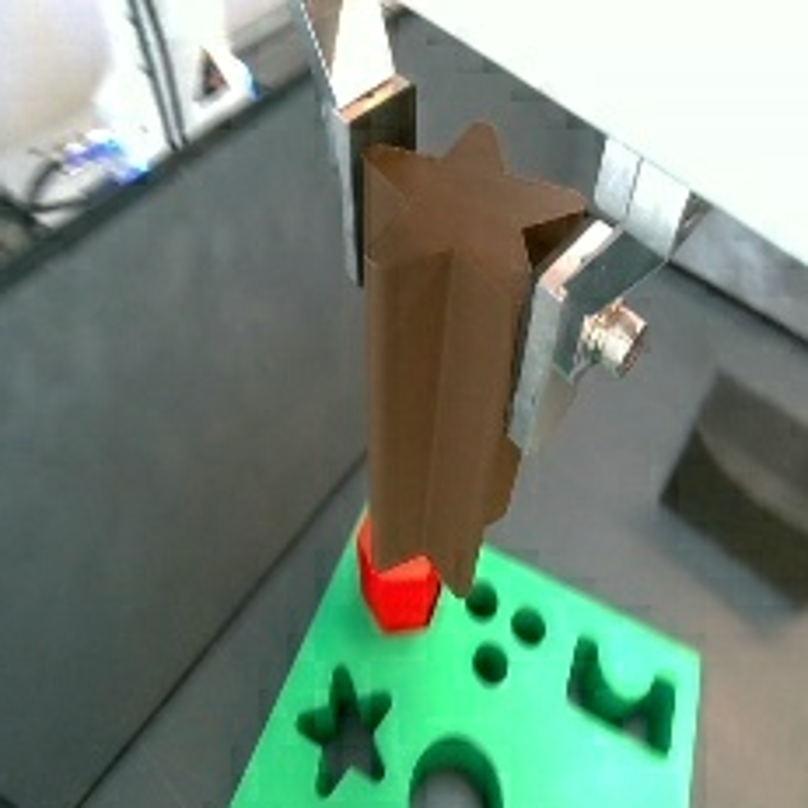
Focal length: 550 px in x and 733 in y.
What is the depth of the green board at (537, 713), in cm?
32.6
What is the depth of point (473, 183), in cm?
13.5
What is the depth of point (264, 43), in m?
0.85
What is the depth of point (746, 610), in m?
0.41
